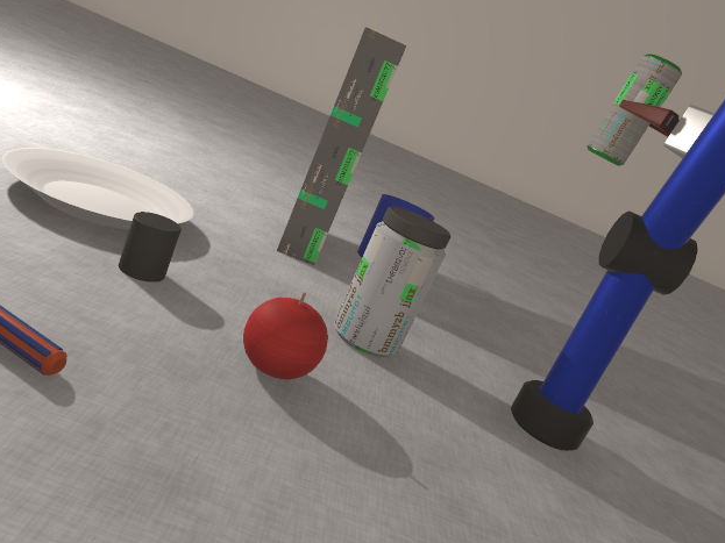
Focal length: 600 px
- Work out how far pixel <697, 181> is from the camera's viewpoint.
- ~481 mm
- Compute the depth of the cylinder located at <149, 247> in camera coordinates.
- ~521 mm
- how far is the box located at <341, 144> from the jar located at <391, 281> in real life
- ~239 mm
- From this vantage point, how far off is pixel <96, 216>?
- ~582 mm
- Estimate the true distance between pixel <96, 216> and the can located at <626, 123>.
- ~630 mm
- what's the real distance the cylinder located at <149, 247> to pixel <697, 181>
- ~455 mm
